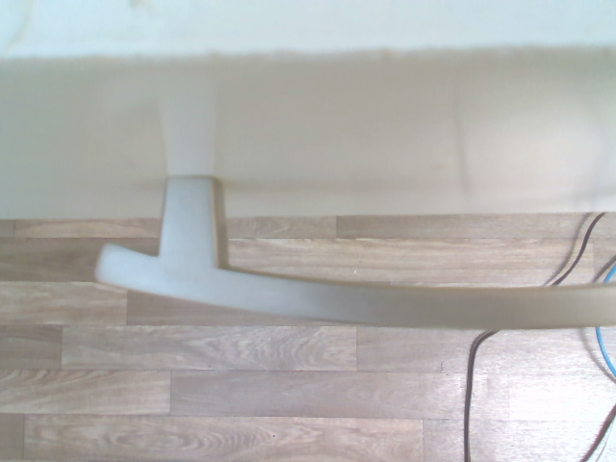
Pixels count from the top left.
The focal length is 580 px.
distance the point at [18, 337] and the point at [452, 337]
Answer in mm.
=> About 646 mm, straight-line.
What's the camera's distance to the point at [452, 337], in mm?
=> About 853 mm from the camera.
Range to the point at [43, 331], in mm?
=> Approximately 883 mm.
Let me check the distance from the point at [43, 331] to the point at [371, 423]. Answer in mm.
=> About 506 mm, straight-line.
